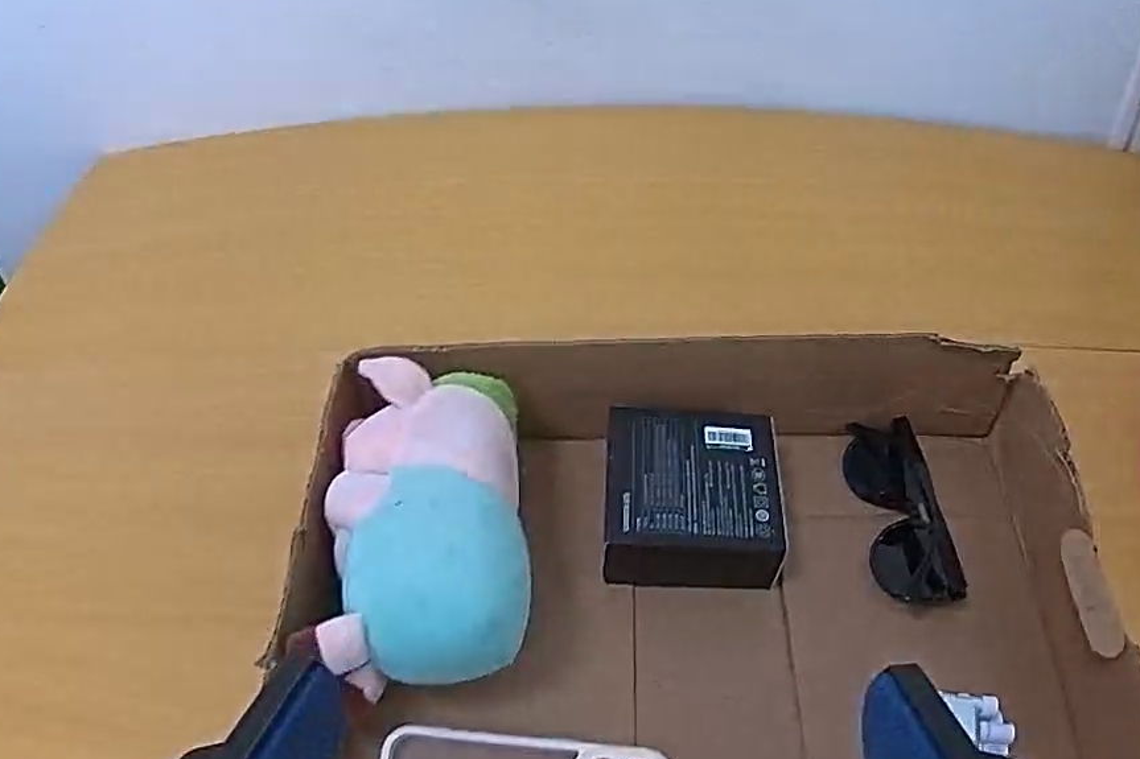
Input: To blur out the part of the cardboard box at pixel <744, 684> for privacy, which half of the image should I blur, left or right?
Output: Right.
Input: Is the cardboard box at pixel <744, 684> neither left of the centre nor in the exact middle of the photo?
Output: Yes.
